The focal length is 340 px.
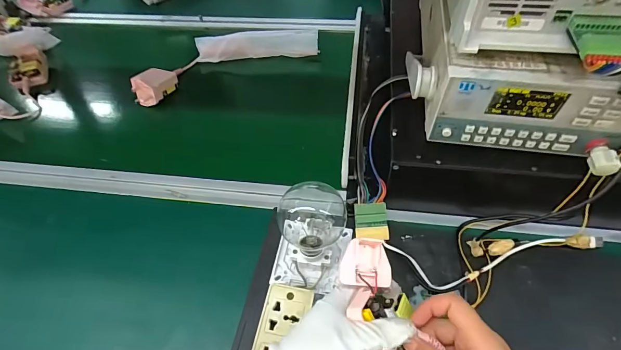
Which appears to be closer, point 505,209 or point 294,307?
point 294,307

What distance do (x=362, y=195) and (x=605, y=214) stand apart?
14.13 inches

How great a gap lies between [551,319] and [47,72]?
921mm

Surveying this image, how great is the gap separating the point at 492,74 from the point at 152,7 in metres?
0.848

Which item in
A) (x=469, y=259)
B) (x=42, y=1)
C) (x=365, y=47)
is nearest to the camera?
(x=469, y=259)

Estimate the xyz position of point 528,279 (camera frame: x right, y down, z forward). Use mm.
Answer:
(249, 119, 391)

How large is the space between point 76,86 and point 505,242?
1.110 meters

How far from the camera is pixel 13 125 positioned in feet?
2.089

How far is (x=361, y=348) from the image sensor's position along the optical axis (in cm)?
26.4

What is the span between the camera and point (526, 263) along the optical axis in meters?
0.401

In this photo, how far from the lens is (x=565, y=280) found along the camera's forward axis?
0.388 meters

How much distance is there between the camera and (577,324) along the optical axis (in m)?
0.362

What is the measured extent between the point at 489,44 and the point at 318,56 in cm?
42.3

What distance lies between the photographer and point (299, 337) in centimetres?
28.4

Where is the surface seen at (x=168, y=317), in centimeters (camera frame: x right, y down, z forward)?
(-31.3, 31.5, 75.4)

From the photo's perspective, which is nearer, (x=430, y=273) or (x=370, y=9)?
(x=430, y=273)

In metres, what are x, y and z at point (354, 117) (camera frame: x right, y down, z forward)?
(0.065, -0.084, 0.506)

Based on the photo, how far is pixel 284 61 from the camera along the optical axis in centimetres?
69.2

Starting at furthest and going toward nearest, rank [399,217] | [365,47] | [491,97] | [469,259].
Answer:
[365,47] → [399,217] → [469,259] → [491,97]

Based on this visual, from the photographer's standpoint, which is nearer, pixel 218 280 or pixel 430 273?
pixel 430 273

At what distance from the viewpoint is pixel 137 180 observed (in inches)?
19.84

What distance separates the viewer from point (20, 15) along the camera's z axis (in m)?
0.829

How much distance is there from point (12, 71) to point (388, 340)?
820 millimetres
